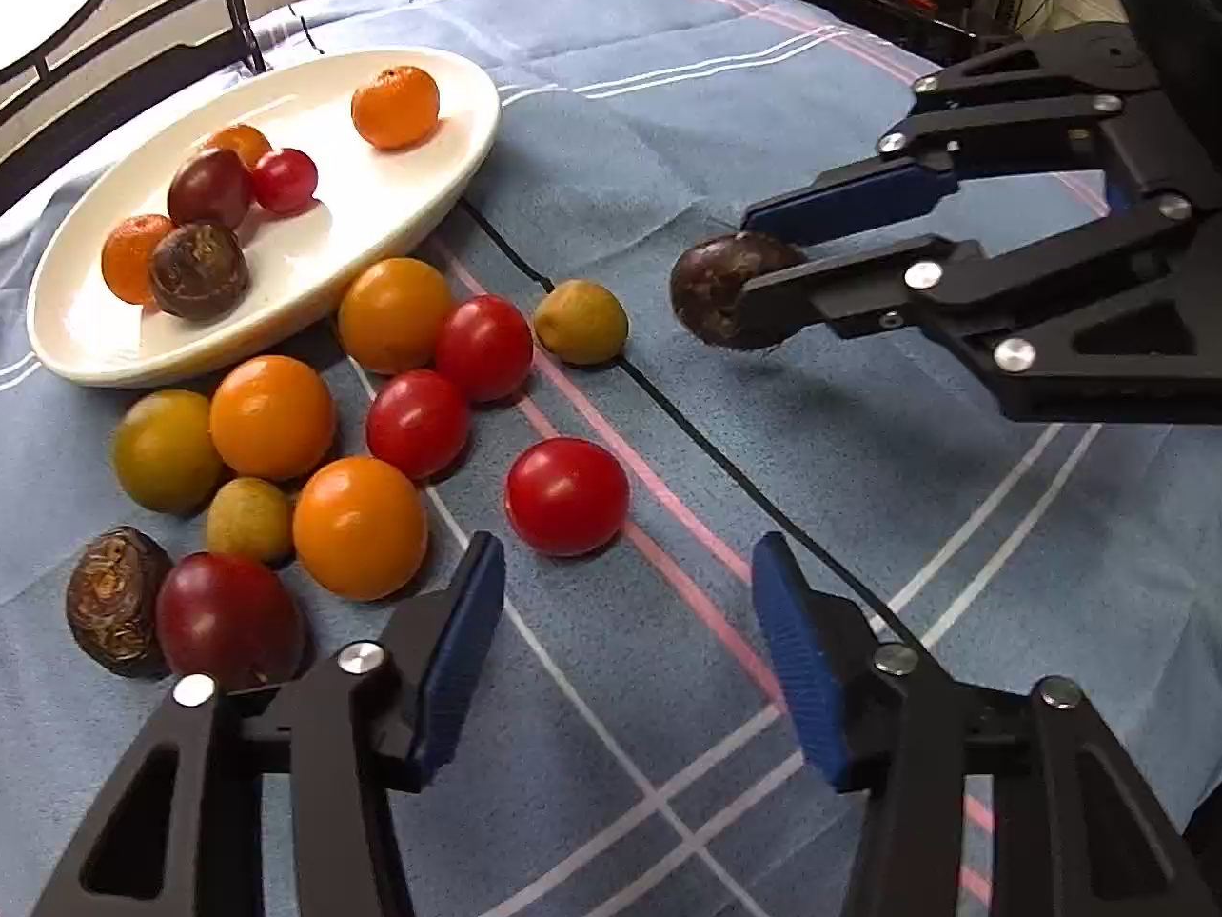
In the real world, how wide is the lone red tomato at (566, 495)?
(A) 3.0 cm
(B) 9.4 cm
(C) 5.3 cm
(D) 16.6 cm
(A) 3.0 cm
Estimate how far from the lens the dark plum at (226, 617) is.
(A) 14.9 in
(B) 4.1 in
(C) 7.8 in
(B) 4.1 in
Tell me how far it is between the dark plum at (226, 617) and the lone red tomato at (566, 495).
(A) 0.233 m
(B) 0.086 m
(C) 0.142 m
(B) 0.086 m
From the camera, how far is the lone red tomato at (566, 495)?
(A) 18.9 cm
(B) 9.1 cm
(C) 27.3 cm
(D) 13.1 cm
(D) 13.1 cm
